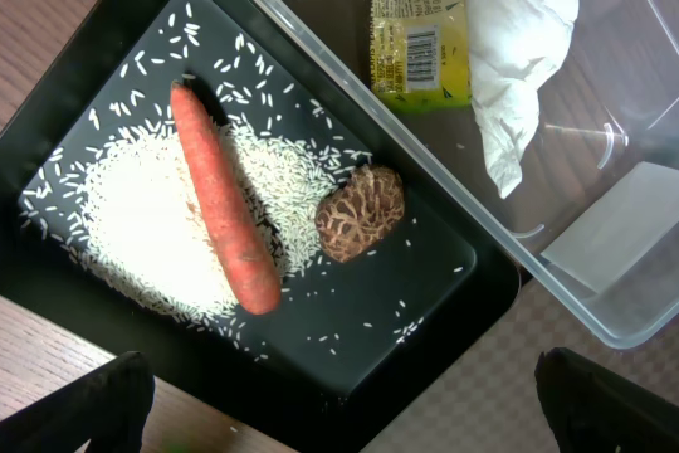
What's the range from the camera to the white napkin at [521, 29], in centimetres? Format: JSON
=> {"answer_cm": 22}
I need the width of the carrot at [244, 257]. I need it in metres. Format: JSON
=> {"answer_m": 0.02}
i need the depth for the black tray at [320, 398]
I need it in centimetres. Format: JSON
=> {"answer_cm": 31}
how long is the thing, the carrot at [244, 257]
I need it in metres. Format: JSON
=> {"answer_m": 0.13}
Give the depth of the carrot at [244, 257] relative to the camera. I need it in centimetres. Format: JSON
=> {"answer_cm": 23}
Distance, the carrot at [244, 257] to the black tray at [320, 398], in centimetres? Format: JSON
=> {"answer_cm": 14}
